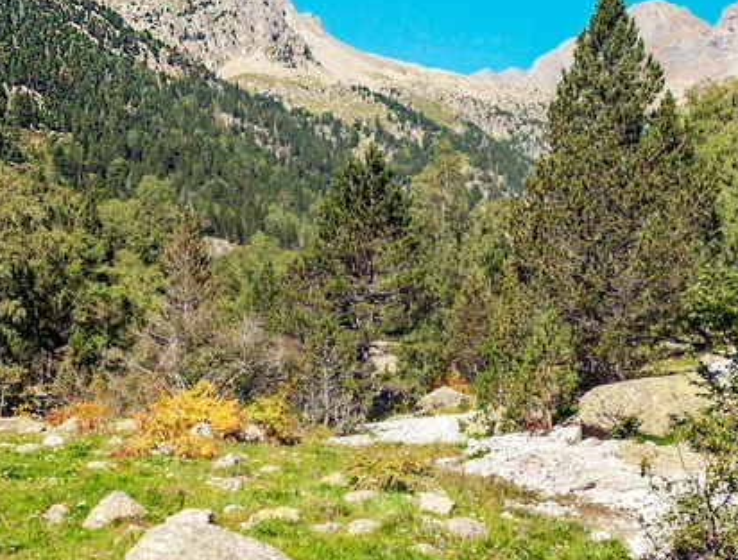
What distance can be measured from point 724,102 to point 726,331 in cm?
7491

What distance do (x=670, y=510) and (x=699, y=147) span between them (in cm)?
6741

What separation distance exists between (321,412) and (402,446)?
10.6 metres

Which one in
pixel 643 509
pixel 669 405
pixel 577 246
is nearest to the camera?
pixel 643 509

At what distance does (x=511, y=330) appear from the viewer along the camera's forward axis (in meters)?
29.4

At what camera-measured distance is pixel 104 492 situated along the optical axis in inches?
578

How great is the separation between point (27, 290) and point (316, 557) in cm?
4065

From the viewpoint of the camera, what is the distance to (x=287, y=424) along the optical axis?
92.4 feet

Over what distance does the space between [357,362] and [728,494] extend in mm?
28990

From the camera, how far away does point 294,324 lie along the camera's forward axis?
132 ft

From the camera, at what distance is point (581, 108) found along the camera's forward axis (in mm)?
40818

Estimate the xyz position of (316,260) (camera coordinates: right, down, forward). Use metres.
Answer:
(-3.50, -1.29, 44.32)

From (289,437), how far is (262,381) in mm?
10709

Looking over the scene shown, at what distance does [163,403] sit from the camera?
959 inches

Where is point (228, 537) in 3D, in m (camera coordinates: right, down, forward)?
(-2.27, 4.16, 10.77)

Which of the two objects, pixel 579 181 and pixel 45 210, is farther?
pixel 45 210

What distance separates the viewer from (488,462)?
22379mm

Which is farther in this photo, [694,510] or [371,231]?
[371,231]

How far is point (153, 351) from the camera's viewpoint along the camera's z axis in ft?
125

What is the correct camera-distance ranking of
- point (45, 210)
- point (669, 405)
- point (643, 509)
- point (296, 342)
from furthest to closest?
point (45, 210) → point (296, 342) → point (669, 405) → point (643, 509)

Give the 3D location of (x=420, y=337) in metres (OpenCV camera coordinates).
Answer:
(3.43, 3.89, 45.77)

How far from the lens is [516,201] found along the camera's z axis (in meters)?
38.2

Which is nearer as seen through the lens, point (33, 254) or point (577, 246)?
point (577, 246)
